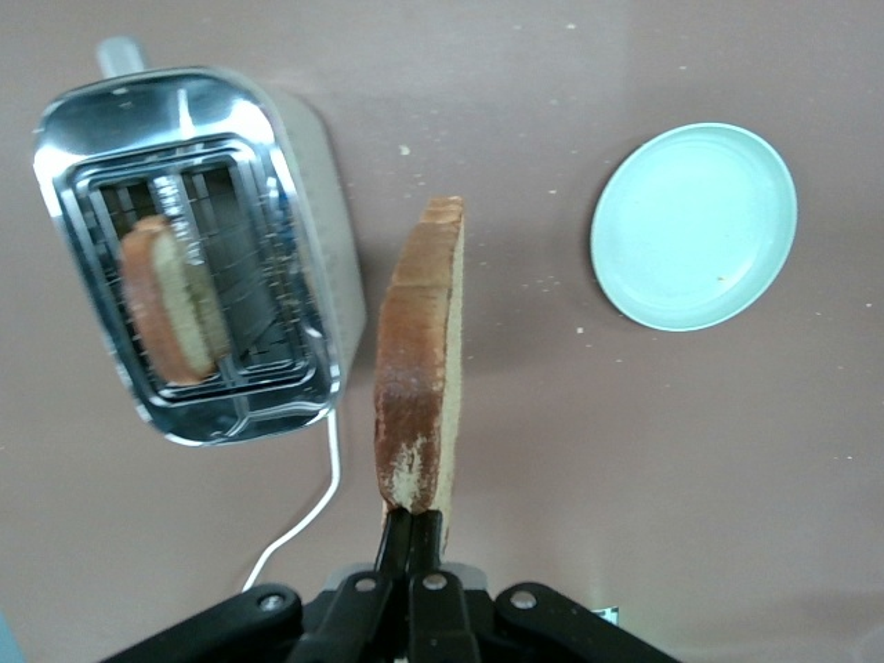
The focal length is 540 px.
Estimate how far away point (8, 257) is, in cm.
51.0
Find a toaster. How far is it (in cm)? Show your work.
Location: (216, 152)
Endpoints: (154, 69), (269, 434)
Size in the image = sqrt((269 - 154)^2 + (434 - 69)^2) = 383 px
True size: about 24.3 cm
Distance = focal length * true size / size in the image = 540 * 24.3 / 383 = 34.3 cm
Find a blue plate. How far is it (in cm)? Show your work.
Location: (695, 220)
Endpoints: (694, 125), (694, 329)
Size in the image = 329 - 125 = 204 px
True size: about 19.8 cm
Distance = focal length * true size / size in the image = 540 * 19.8 / 204 = 52.4 cm
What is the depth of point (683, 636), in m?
0.720
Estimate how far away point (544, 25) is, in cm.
46.4
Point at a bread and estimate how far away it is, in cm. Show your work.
Location: (173, 307)
Endpoints: (146, 217), (196, 383)
Size in the image = sqrt((196 - 146)^2 + (383 - 217)^2) = 173 px
True size: about 10.6 cm
Distance = focal length * true size / size in the image = 540 * 10.6 / 173 = 33.1 cm
